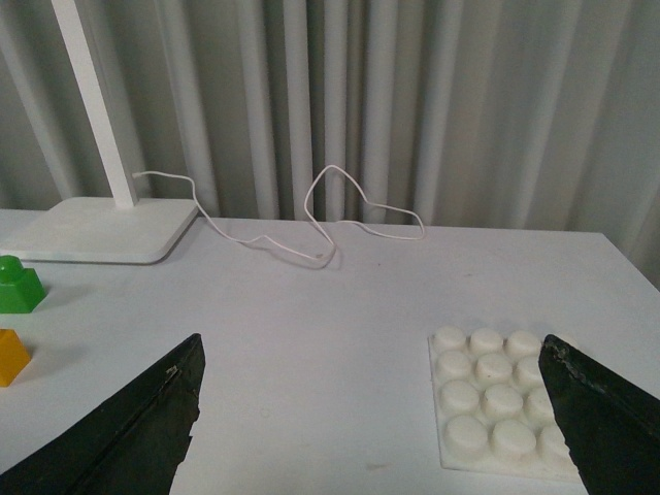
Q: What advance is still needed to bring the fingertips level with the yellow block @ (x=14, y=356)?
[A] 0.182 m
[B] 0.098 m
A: [A] 0.182 m
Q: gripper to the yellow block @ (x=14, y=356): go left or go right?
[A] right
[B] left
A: [B] left
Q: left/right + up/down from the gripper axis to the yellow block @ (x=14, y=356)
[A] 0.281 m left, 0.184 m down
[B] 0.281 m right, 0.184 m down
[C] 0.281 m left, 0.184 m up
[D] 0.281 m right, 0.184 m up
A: [A] 0.281 m left, 0.184 m down
